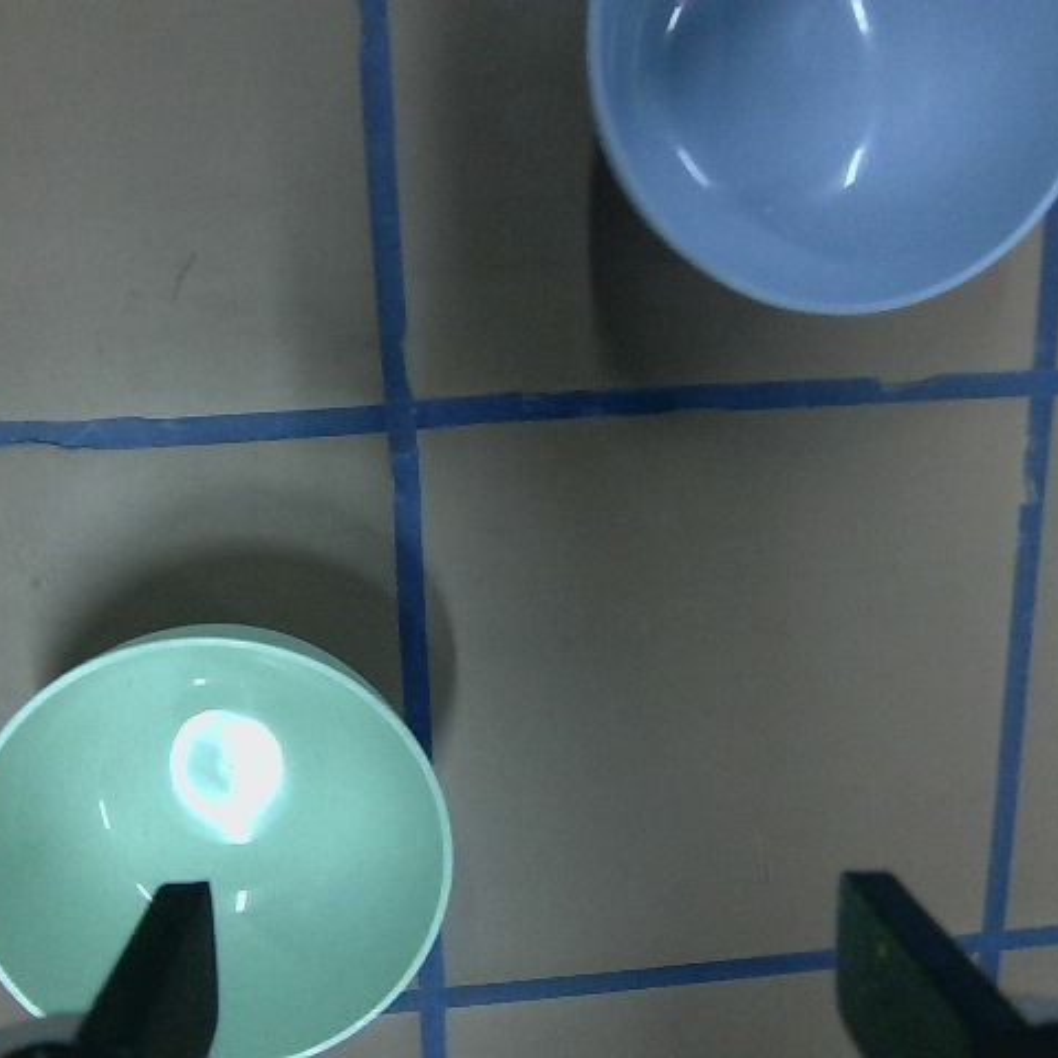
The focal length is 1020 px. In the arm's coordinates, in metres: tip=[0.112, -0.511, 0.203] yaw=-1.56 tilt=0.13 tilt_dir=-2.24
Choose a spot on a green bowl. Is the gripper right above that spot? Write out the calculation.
Green bowl: pixel (217, 754)
Where the gripper would land: (415, 575)
Error right in the picture: about -0.074 m
Error up in the picture: about -0.061 m
Picture right, in the arm's axes = (cos(yaw), sin(yaw)) = (cos(-1.56), sin(-1.56)) = (0.011, -1.000)
Picture up, in the arm's axes = (-sin(yaw), cos(yaw)) = (1.000, 0.011)
Move = error right * picture right + error up * picture up = -0.074 * (0.011, -1.000) + (-0.061) * (1.000, 0.011) = (-0.062, 0.073) m
Target = tip + move = (0.112, -0.511) + (-0.062, 0.073) = (0.050, -0.438) m
Length of the move = sqrt((-0.062)^2 + 0.073^2) = 0.096 m
Lined up (within 0.02 m)? 0.096 >= 0.02, so no
